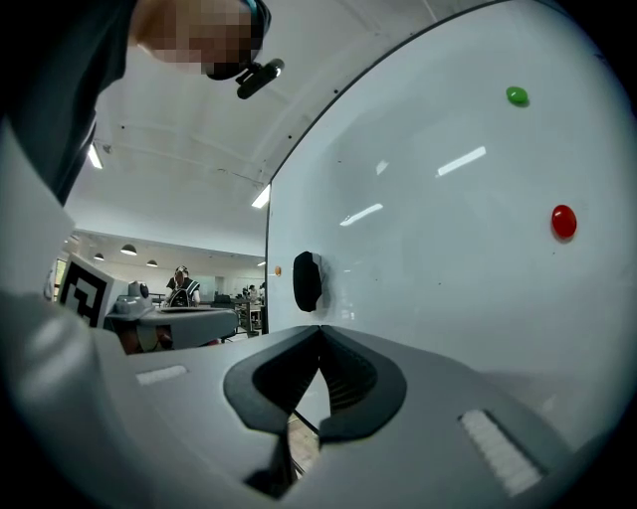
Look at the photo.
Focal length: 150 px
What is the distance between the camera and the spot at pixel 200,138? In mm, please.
~1721mm
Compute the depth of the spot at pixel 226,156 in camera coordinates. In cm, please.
~218cm
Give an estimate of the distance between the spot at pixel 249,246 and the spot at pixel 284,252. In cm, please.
~367cm
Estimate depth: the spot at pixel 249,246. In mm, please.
~3674mm
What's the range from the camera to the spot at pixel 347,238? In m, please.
~0.25m
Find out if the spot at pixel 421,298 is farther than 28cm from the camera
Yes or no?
no
